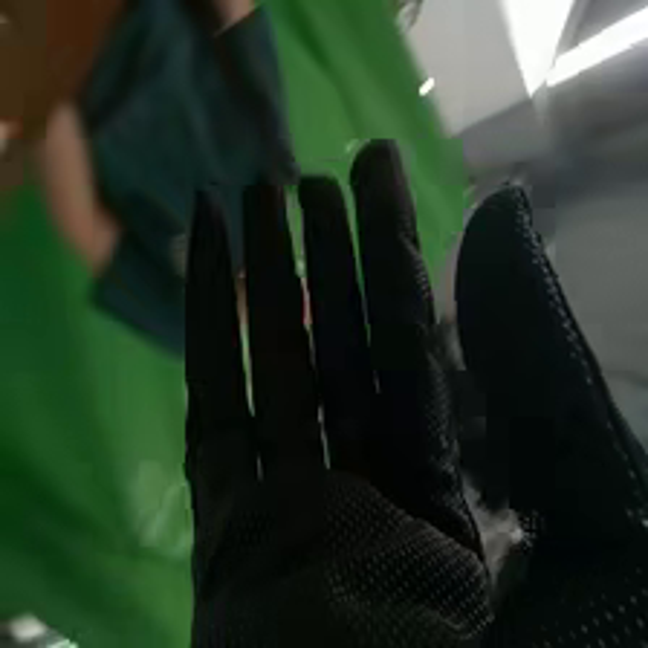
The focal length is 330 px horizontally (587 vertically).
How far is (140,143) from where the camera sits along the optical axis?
62.7 centimetres

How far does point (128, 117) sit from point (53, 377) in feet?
2.418

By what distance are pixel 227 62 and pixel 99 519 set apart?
100.6 cm

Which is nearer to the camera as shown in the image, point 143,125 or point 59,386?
point 143,125

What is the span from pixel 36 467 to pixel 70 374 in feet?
0.646

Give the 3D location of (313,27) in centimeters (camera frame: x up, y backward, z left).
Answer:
(66.3, -130.1, 5.3)

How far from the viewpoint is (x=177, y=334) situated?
73.2 cm

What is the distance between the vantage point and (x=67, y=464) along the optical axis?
1.080m

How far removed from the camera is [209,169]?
68.9 cm

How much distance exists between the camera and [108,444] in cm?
111.5

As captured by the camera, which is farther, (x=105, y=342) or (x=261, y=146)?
(x=105, y=342)

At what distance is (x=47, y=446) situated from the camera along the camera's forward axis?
1052 millimetres

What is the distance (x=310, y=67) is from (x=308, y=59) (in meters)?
0.021

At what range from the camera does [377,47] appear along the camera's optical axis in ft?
4.704

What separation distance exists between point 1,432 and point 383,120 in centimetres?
151.3

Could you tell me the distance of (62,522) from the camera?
1.096 m

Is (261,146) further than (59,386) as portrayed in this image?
No

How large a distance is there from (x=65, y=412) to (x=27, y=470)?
0.146 meters

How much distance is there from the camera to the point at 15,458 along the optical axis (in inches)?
40.36

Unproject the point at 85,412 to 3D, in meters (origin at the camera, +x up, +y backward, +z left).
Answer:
(-0.170, -1.084, 0.809)

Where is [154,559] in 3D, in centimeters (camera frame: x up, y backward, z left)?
(-49.9, -121.1, 64.4)
